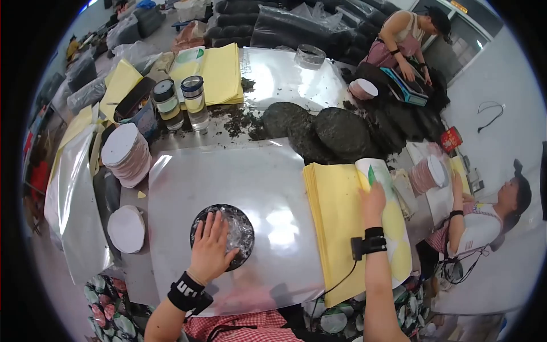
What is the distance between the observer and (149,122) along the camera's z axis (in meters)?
0.446

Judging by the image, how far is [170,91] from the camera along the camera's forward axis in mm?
375

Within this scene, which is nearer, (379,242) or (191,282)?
(191,282)

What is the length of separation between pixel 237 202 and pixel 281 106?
40.0 centimetres

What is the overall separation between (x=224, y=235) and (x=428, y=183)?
32.00 inches

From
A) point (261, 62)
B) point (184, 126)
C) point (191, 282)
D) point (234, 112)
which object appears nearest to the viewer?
point (191, 282)

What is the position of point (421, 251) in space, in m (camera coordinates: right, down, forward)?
(1.294, 0.684, 1.246)

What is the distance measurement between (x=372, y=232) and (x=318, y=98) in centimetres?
60.3

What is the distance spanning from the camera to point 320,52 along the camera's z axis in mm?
883

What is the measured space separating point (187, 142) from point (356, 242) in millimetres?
632

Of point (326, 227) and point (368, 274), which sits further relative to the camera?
point (326, 227)

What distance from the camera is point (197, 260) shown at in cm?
33.3

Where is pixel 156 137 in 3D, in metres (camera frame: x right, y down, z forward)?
(-0.494, -0.164, 0.498)

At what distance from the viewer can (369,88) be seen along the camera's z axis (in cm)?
76.5

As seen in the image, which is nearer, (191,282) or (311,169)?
(191,282)

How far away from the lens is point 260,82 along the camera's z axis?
68.1 centimetres

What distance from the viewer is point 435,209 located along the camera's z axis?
70.4 centimetres

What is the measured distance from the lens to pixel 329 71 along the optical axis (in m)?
0.862

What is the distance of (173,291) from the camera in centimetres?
26.4

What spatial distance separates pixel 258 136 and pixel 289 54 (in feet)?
2.172

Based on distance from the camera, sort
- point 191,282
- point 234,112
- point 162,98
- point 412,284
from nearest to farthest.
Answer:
point 191,282 < point 162,98 < point 234,112 < point 412,284

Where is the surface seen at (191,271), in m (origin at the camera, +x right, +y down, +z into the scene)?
(-0.218, 0.200, 0.307)

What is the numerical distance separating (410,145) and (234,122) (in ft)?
2.972
